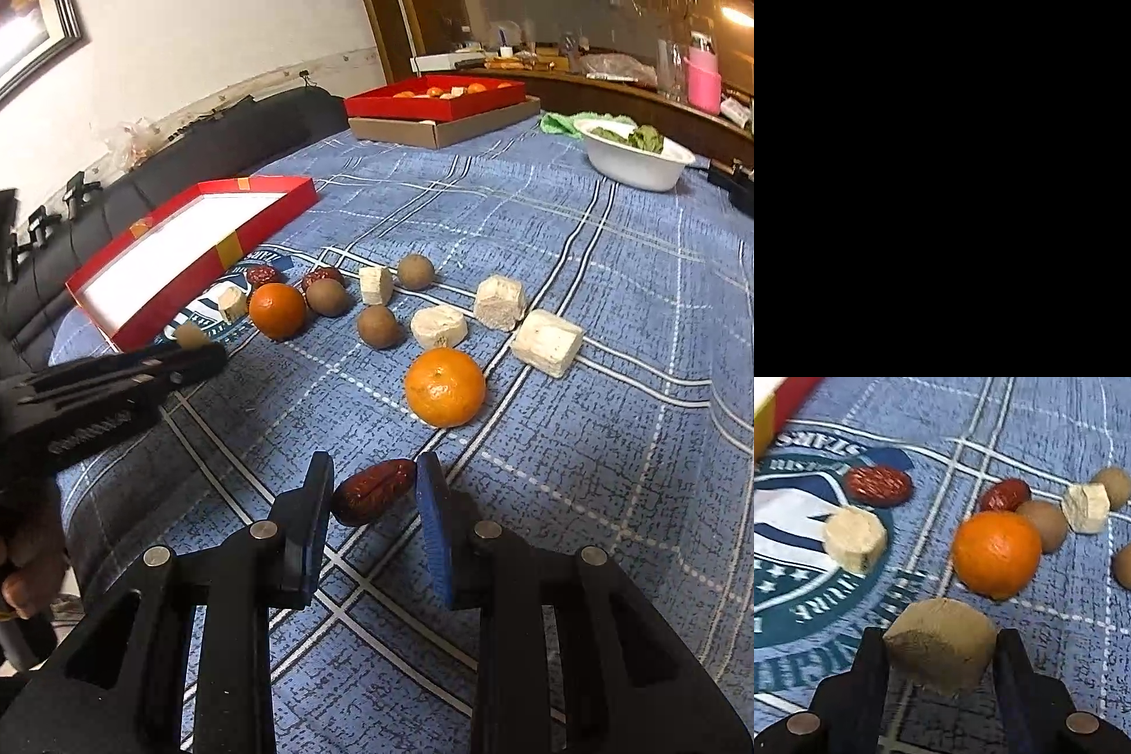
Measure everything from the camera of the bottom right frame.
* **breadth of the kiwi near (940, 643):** 3cm.
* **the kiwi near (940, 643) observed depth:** 11cm.
